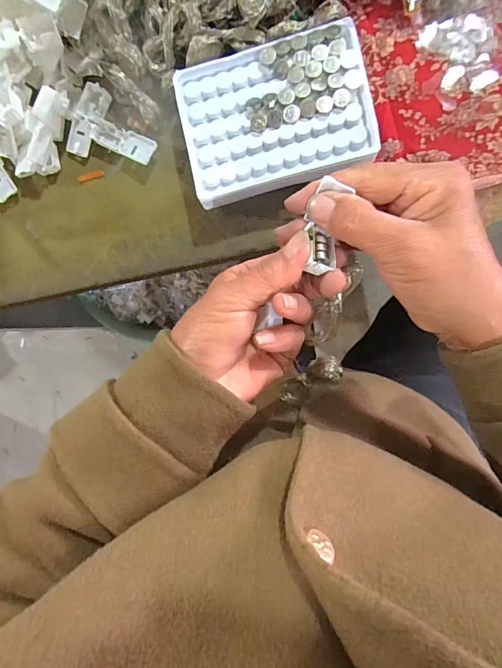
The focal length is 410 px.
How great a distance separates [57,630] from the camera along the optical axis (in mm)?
154

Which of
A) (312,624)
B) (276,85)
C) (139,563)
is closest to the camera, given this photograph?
(312,624)

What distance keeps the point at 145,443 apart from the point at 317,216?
0.159m

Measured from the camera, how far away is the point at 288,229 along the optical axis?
0.236 metres

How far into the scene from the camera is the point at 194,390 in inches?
9.16

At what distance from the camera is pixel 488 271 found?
0.693 feet

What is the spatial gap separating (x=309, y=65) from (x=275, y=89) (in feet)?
0.086

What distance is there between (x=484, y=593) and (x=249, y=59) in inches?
13.06

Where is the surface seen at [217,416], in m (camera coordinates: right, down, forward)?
(-0.019, 0.048, 0.242)

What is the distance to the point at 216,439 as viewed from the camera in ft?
0.834

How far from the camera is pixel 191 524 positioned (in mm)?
188

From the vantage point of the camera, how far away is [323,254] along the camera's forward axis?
23.2 cm

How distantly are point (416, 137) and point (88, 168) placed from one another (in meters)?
0.253

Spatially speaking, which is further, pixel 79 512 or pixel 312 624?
pixel 79 512

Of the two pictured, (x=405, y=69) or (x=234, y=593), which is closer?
(x=234, y=593)

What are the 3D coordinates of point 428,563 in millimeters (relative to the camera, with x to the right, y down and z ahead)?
(73, 94, 169)

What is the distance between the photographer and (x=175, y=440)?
24.1cm

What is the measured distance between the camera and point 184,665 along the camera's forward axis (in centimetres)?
14.9

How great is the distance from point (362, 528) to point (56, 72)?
0.376 m

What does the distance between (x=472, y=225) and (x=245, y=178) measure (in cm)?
15.4

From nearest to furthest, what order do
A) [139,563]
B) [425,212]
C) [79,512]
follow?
1. [139,563]
2. [425,212]
3. [79,512]

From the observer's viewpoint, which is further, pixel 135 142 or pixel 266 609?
pixel 135 142

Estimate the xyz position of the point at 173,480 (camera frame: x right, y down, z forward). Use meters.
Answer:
(-0.045, 0.085, 0.241)
